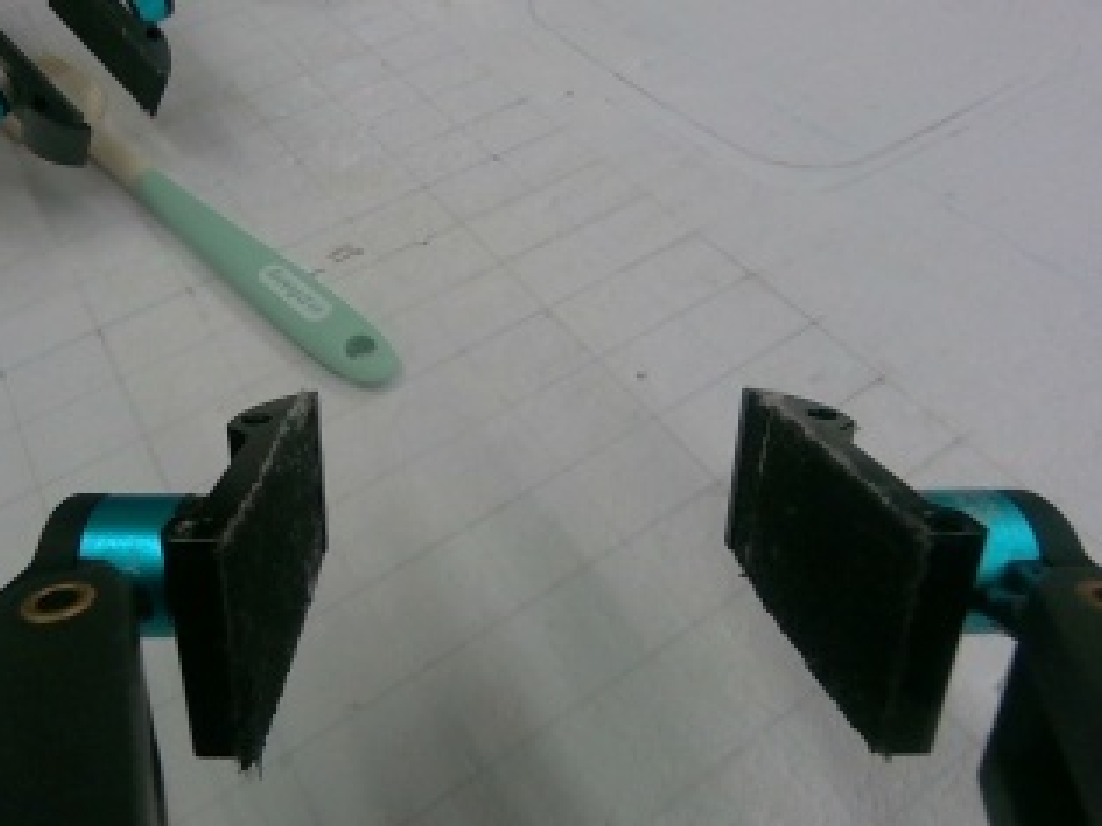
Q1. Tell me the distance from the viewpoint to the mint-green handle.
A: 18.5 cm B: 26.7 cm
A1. A

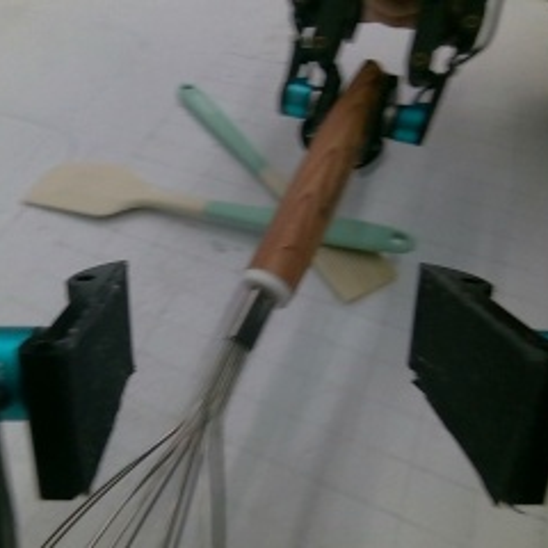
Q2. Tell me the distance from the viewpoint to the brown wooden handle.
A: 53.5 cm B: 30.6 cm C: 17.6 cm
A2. C

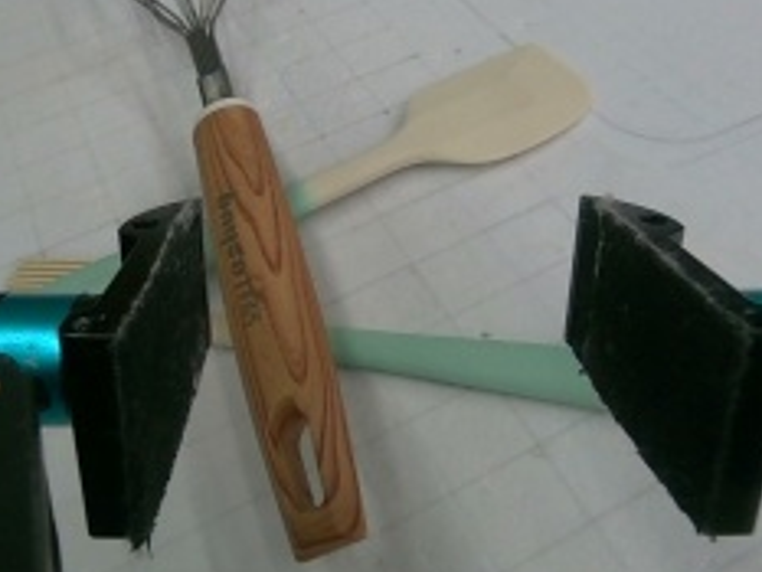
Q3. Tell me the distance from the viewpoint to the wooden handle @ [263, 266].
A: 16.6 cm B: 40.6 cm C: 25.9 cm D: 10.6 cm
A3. A

